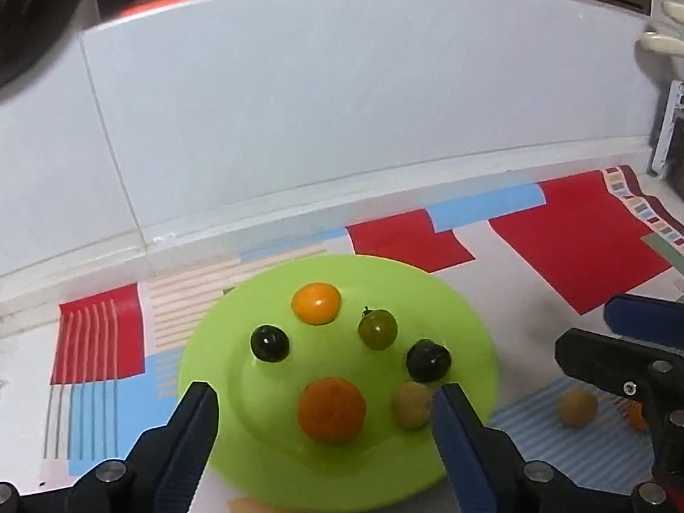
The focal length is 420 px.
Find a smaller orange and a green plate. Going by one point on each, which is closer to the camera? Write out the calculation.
Smaller orange: at (315, 302), depth ≈ 31.0 cm
Green plate: at (263, 452), depth ≈ 23.6 cm
Depths: 23.6 < 31.0
Answer: green plate
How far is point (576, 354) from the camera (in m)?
0.131
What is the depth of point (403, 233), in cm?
39.3
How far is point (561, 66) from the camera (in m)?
0.369
